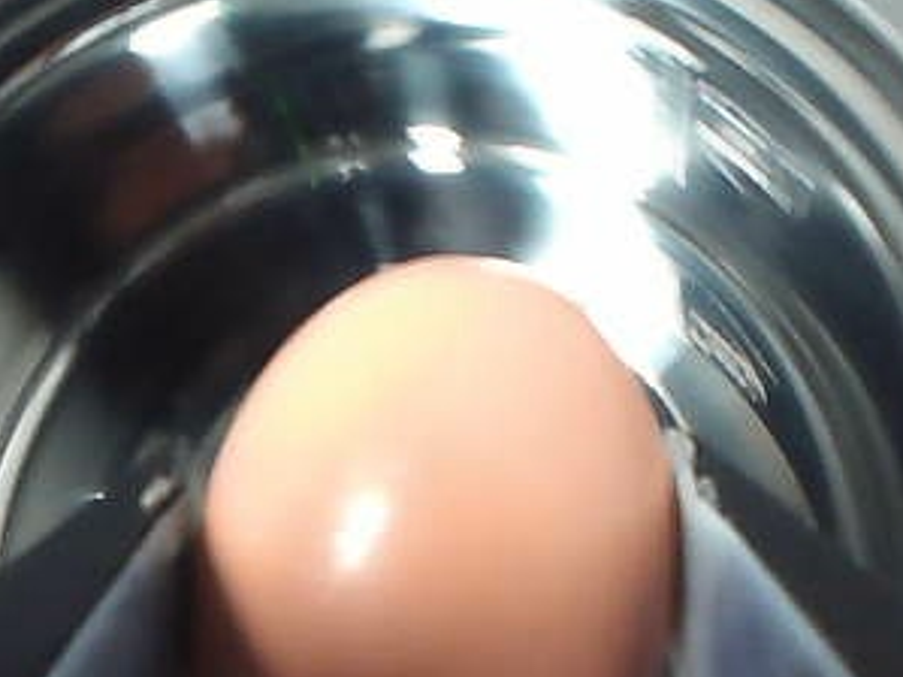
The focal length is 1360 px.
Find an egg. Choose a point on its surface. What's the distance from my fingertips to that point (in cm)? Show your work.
Where the fingertips would meet: at (430, 476), depth ≈ 13.4 cm
Egg: at (439, 548), depth ≈ 10.3 cm
Forward = object depth - fingertip depth = 10.3 - 13.4 = -3.1 cm
Right of the fingertips ≈ 0.1 cm
Down from the fingertips ≈ -0.1 cm
Distance = √(forward² + right² + down²) = √((-3.1)² + 0.1² + (-0.1)²) = 3.1 cm
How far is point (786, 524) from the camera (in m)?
0.112
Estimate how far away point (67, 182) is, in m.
0.278
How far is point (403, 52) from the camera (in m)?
0.263
